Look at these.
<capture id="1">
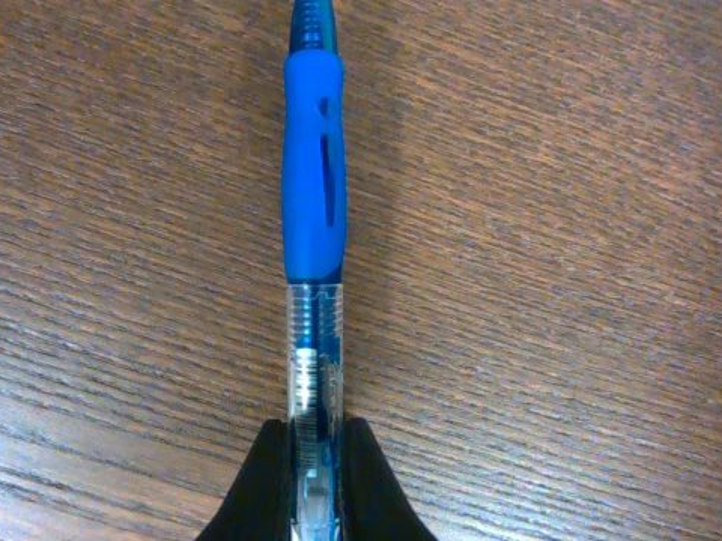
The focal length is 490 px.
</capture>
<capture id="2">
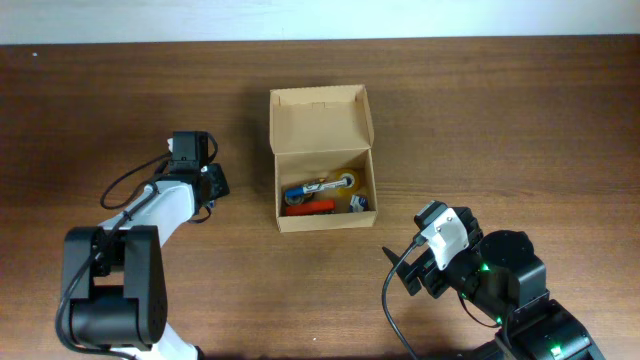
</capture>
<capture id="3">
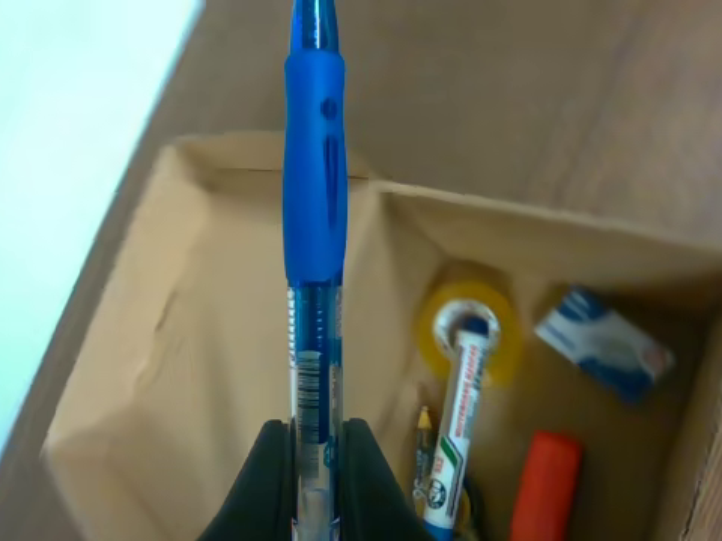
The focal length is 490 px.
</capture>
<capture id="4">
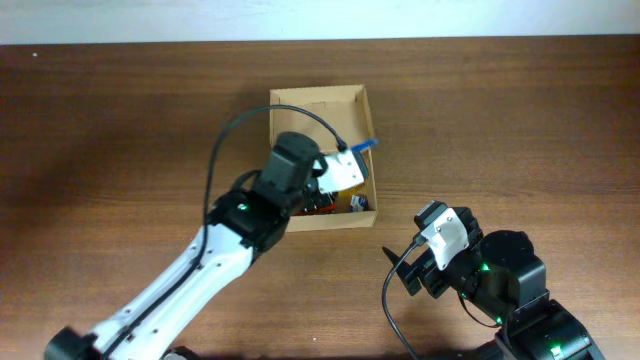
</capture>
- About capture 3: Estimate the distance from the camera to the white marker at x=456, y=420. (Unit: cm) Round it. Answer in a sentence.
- The white marker at x=456, y=420 lies at roughly 24 cm from the camera.
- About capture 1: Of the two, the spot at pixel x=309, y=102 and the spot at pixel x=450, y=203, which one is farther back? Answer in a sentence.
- When the spot at pixel x=309, y=102 and the spot at pixel x=450, y=203 are compared by camera distance, the farther is the spot at pixel x=450, y=203.
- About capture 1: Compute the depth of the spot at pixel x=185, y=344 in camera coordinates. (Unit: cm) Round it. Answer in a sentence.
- The camera depth at the spot at pixel x=185, y=344 is 10 cm.
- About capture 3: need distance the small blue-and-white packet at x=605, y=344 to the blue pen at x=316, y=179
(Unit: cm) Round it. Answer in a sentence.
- The distance from the small blue-and-white packet at x=605, y=344 to the blue pen at x=316, y=179 is 20 cm.
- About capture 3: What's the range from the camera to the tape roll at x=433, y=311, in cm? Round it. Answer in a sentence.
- The tape roll at x=433, y=311 sits 27 cm from the camera.
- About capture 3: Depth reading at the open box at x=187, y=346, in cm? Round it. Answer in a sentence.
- By my estimate, the open box at x=187, y=346 is 27 cm from the camera.
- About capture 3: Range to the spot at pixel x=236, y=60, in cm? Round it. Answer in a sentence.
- The estimated depth of the spot at pixel x=236, y=60 from the camera is 44 cm.
